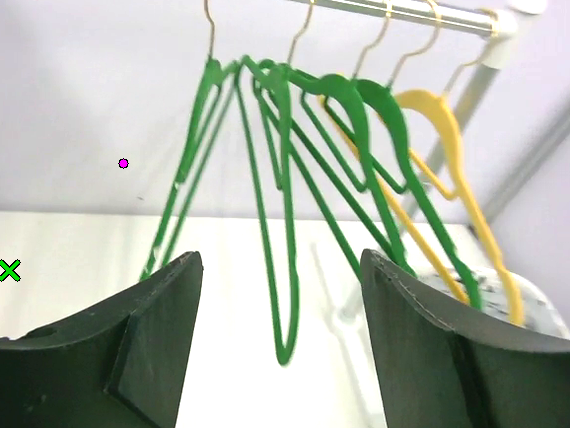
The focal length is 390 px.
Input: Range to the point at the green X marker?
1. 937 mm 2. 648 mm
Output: 2
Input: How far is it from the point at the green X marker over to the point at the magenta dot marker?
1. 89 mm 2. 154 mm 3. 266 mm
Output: 3
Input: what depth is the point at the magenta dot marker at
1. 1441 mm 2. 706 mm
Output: 2
